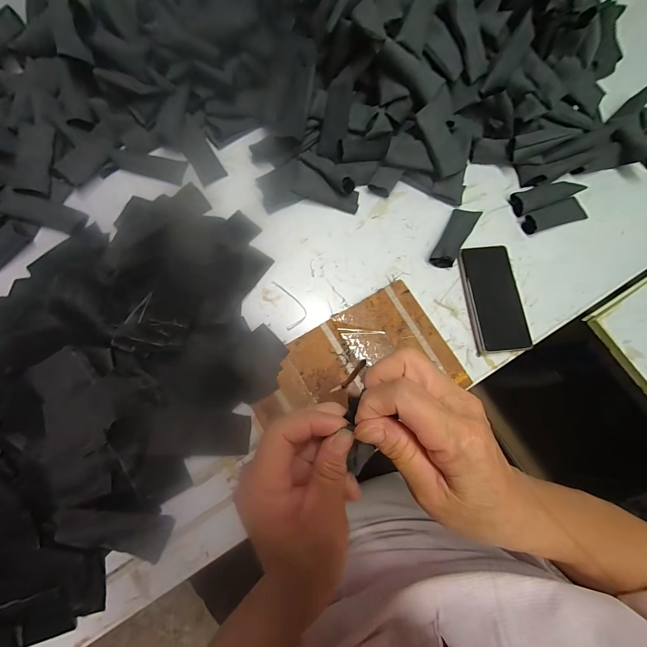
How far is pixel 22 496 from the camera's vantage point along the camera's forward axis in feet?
1.131

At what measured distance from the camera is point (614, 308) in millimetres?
449

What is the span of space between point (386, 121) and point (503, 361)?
0.413m

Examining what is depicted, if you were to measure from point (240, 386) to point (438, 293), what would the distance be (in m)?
0.315

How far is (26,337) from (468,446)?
516 millimetres

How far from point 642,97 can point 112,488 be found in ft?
3.240

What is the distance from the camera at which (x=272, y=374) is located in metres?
0.407

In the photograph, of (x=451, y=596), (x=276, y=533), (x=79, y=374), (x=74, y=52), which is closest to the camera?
(x=276, y=533)

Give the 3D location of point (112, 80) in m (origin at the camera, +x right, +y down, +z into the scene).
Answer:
(-0.299, -0.344, 0.430)

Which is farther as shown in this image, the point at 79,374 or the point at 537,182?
the point at 537,182

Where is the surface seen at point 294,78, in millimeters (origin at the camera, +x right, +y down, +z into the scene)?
(-44, -363, 451)

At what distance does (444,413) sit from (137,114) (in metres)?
0.605

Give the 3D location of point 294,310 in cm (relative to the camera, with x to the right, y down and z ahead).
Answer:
(-4.3, -1.9, 44.5)

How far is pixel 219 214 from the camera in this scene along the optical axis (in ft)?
1.547

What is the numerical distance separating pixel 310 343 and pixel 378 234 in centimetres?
20.7

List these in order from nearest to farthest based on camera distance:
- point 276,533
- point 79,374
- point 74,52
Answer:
1. point 276,533
2. point 79,374
3. point 74,52

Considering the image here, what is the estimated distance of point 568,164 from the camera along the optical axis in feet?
1.605

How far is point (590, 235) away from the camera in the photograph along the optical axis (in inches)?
18.80

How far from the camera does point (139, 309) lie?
1.223 feet

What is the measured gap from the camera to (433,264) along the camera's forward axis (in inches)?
18.30

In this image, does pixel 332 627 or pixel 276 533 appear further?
pixel 332 627

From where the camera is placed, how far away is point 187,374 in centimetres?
38.7

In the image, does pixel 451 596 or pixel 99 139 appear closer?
pixel 451 596
